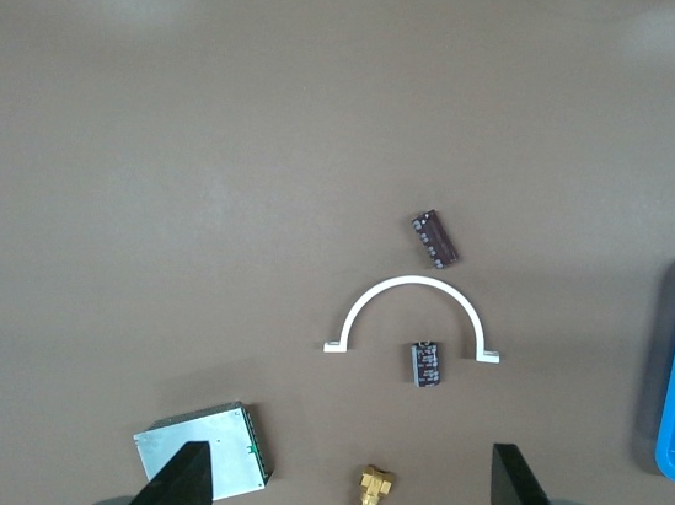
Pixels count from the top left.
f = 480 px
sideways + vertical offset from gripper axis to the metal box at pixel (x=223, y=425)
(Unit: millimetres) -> Left by 168 millimeters, down by 124 millimeters.
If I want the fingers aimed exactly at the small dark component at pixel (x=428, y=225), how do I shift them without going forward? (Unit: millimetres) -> Right by 61 millimeters, up by 100 millimeters.
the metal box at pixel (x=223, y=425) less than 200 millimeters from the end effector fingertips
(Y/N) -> N.
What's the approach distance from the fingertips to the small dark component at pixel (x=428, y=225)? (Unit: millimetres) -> About 366 millimeters.
